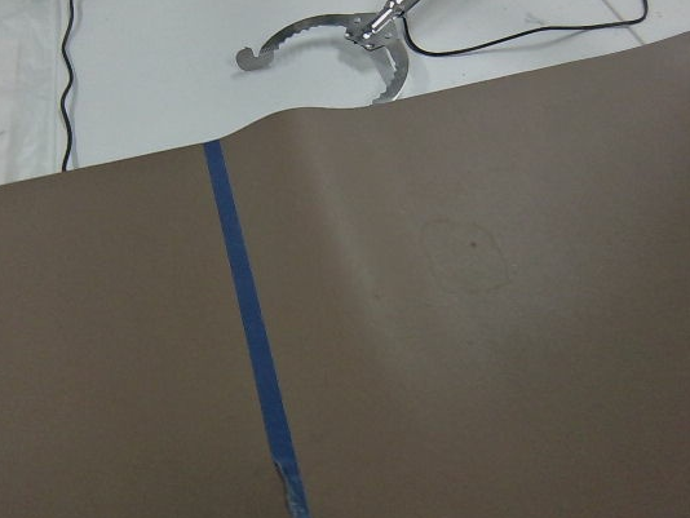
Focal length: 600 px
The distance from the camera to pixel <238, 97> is 53.4 cm.
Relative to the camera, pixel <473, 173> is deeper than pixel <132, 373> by 6.7 cm.
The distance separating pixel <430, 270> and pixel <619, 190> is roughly 12.1 cm.
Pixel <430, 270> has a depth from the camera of 31.1 cm.
